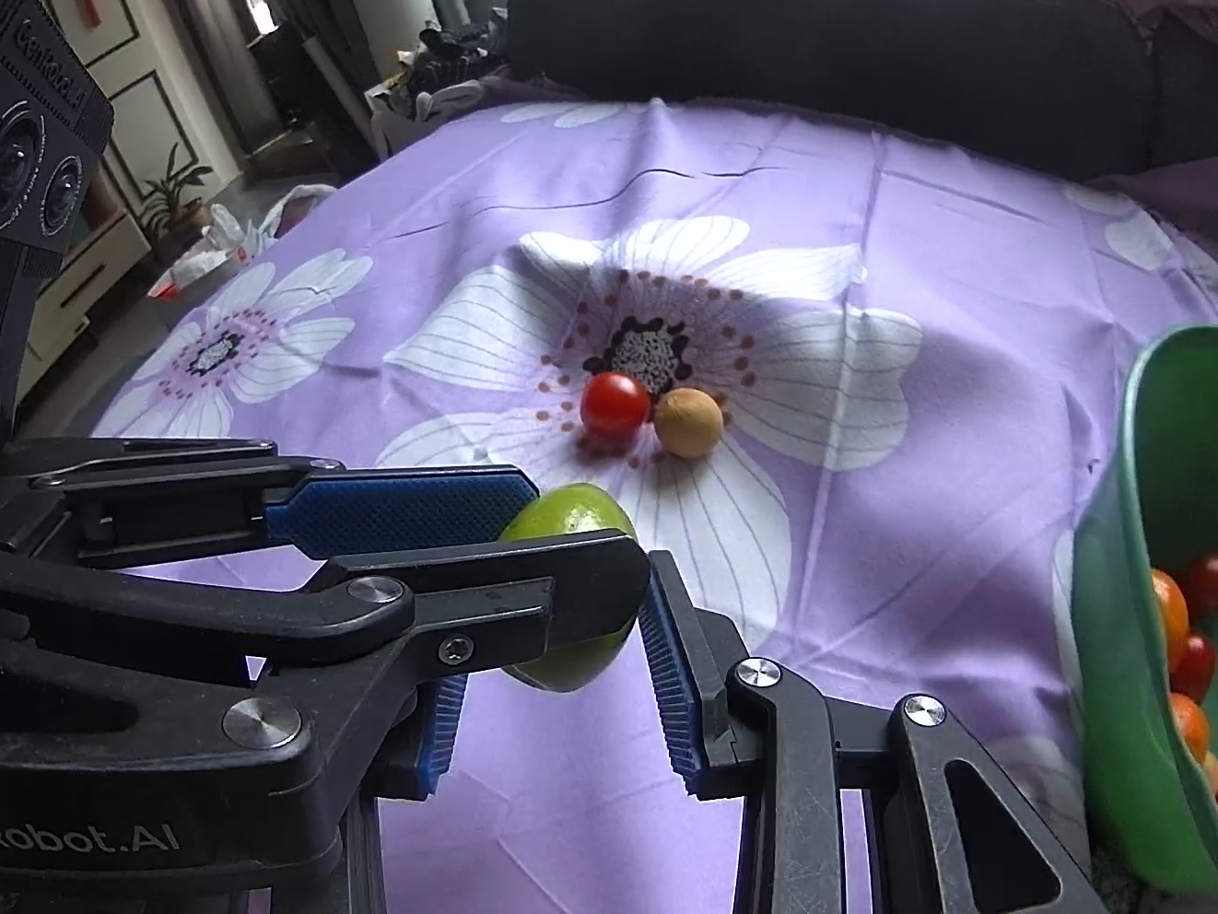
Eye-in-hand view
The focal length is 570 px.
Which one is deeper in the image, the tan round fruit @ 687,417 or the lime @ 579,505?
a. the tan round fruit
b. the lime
a
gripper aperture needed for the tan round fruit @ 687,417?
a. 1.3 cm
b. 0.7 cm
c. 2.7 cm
c
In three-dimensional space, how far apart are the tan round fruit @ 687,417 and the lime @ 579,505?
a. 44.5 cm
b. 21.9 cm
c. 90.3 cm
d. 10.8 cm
d
